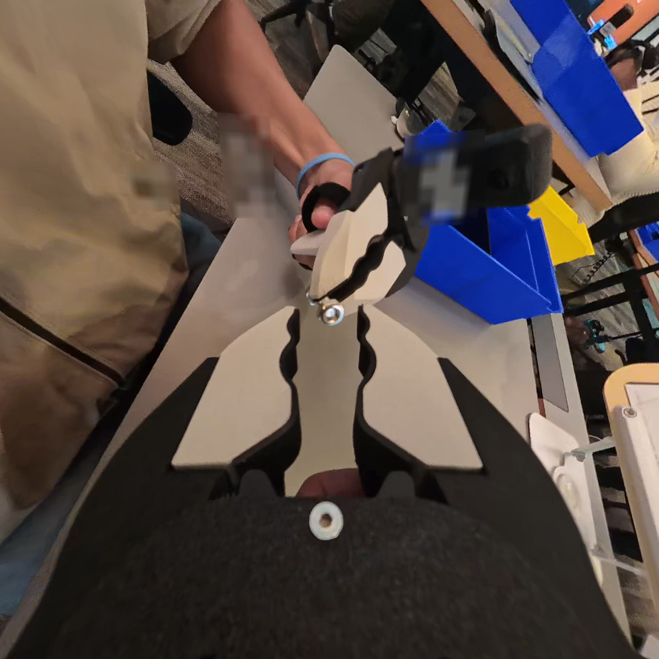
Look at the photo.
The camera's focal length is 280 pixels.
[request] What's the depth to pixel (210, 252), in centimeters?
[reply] 42.4 cm.
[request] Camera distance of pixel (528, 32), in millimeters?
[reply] 1017 mm.
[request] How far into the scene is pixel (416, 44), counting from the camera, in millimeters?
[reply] 699 mm.
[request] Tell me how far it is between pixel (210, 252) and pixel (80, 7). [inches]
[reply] 10.8 in.
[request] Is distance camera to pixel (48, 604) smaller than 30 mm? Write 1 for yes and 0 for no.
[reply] 0
